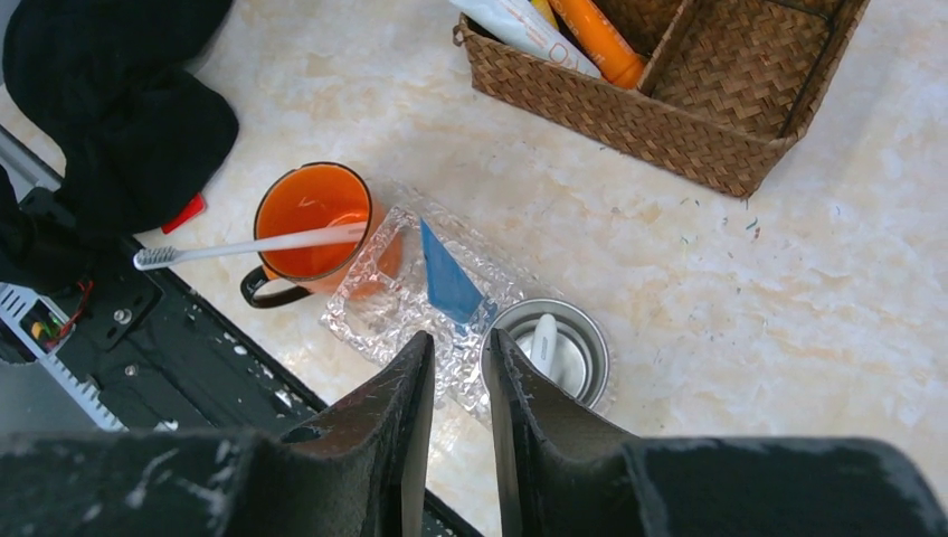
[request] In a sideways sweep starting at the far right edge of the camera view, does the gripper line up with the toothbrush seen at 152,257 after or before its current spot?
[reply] after
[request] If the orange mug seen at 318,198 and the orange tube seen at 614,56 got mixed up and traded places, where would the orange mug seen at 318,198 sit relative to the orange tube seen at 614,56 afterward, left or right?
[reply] right
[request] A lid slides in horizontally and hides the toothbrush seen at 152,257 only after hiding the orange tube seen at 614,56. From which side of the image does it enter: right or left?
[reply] right
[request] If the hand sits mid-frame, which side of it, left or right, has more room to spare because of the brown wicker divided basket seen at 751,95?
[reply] left
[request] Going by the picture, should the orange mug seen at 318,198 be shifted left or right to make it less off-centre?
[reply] right
